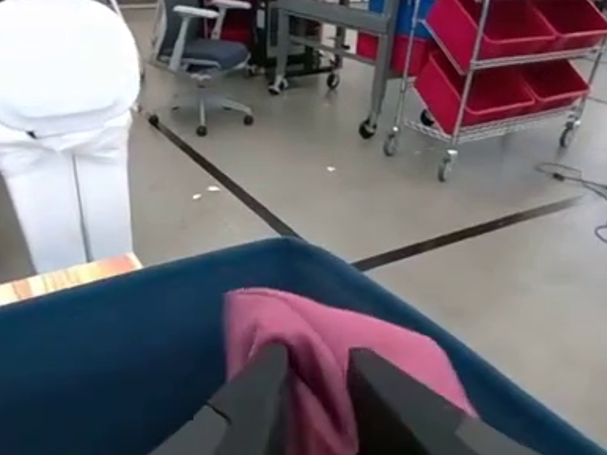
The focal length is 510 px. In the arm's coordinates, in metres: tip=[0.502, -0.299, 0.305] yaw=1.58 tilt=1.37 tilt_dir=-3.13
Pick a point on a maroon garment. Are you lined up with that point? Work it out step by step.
Maroon garment: pixel (316, 329)
Spot straight below the gripper: (319, 365)
Error right in the image: about -0.001 m
Error up in the image: about 0.004 m
Image right, in the arm's axes = (cos(yaw), sin(yaw)) = (cos(1.58), sin(1.58)) = (-0.009, 1.000)
Image up, in the arm's axes = (-sin(yaw), cos(yaw)) = (-1.000, -0.009)
Move = error right * image right + error up * image up = -0.001 * (-0.009, 1.000) + 0.004 * (-1.000, -0.009) = (-0.004, -0.001) m
Target = tip + move = (0.502, -0.299) + (-0.004, -0.001) = (0.498, -0.300) m
Distance to move = sqrt((-0.004)^2 + (-0.001)^2) = 0.004 m
Lined up (within 0.02 m)? 0.004 < 0.02, so yes
